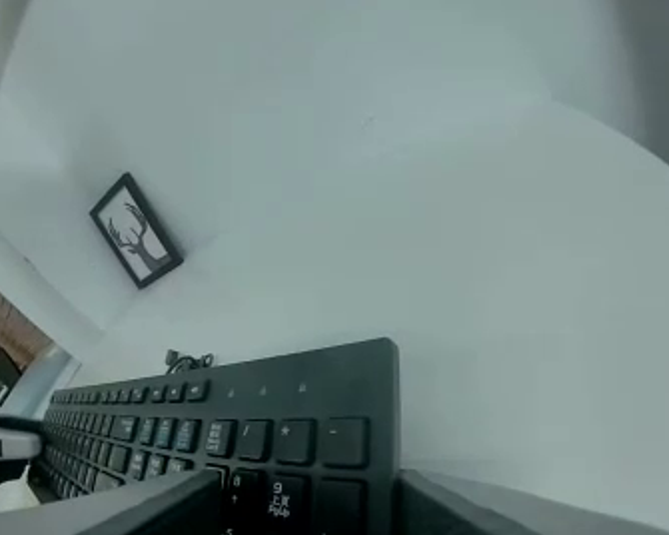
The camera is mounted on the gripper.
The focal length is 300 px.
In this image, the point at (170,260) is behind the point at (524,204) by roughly 0.35 metres.
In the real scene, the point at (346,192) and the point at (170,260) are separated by 0.38 metres, point to point.
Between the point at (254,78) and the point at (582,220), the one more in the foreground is the point at (582,220).
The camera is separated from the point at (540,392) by 0.10 metres.
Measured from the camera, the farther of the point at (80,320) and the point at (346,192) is the point at (80,320).
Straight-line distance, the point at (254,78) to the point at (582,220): 0.40 metres.
